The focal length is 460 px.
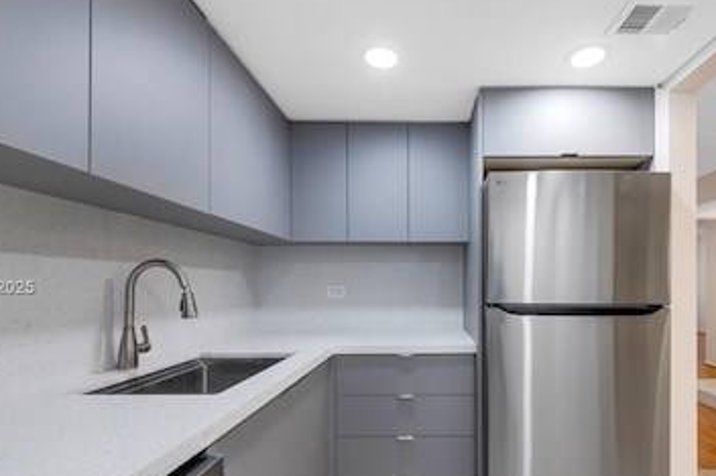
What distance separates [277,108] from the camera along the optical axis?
253 cm

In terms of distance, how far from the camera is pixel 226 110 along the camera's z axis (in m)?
1.90

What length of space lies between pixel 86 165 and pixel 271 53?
1025 millimetres

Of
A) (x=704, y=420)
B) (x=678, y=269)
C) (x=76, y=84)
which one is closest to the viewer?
(x=76, y=84)

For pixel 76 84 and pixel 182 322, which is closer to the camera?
pixel 76 84

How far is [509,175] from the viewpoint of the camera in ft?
6.11

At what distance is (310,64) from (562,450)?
6.30ft

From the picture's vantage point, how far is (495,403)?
1.83 meters

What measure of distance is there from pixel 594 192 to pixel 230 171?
4.79 feet

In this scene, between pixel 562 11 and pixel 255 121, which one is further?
pixel 255 121

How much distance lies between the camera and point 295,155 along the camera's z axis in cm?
271

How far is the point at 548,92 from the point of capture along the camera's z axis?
6.80 feet

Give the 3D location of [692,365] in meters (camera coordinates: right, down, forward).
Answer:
(1.47, 0.55, 1.73)

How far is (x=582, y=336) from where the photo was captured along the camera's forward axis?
1.73 metres

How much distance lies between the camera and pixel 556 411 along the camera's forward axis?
1728 millimetres

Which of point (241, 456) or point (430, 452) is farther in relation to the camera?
point (430, 452)

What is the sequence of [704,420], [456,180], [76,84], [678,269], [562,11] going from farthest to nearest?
[704,420] > [456,180] > [678,269] > [562,11] > [76,84]

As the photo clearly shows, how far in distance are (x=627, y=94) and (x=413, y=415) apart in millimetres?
1812

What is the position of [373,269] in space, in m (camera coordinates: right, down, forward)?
(0.13, 0.22, 2.92)

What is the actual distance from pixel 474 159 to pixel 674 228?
37.6 inches

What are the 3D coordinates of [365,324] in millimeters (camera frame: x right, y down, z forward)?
(80, 570, 2885)

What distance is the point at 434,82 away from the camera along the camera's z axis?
2.11m

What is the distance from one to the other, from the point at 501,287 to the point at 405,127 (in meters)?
1.18
